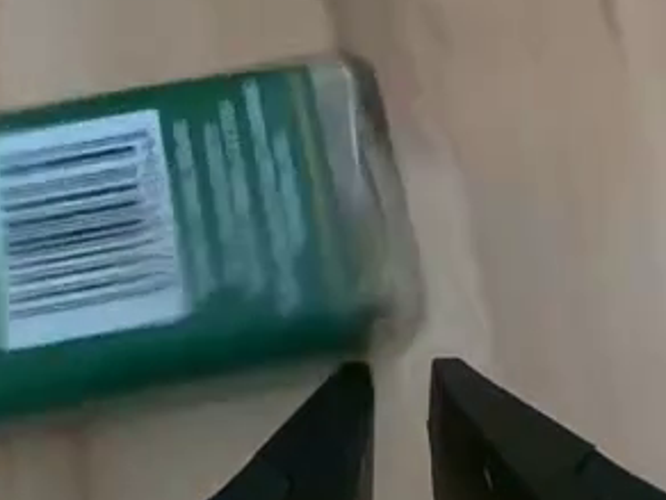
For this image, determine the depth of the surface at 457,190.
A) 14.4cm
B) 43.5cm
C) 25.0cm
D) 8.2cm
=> A
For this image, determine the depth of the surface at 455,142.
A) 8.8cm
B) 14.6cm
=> B
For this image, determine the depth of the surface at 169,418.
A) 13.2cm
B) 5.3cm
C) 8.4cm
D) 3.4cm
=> A
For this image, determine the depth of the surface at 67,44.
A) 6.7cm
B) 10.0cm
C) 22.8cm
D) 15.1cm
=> D
